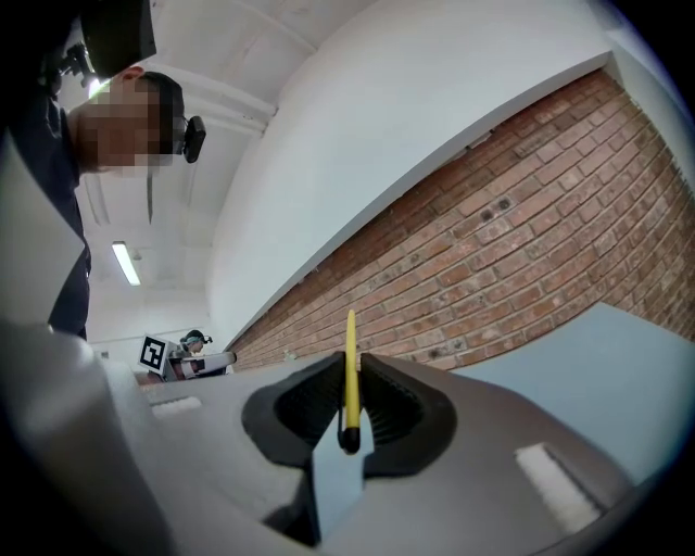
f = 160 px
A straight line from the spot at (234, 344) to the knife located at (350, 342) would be 3.067 m long.
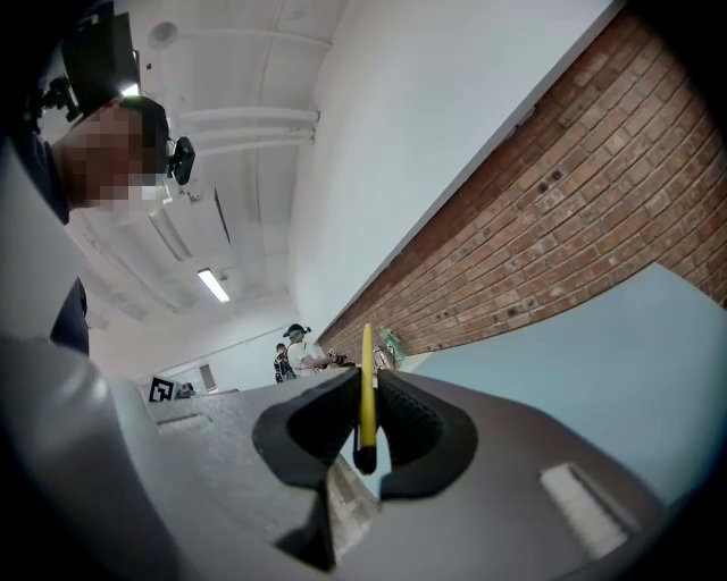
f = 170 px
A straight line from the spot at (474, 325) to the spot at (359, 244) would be 0.859 m long.
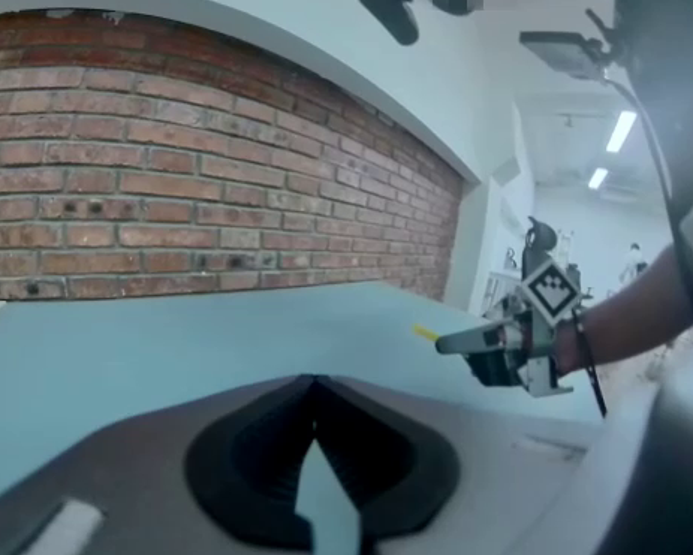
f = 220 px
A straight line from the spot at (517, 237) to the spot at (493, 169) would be 3.118 m long.
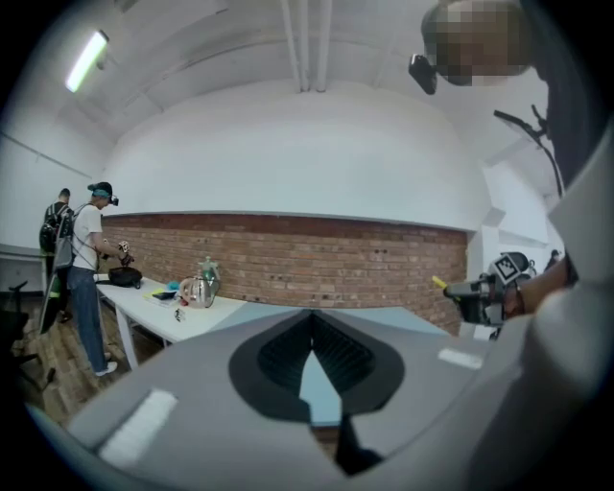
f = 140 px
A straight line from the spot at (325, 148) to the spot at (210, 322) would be 1.350 m long.
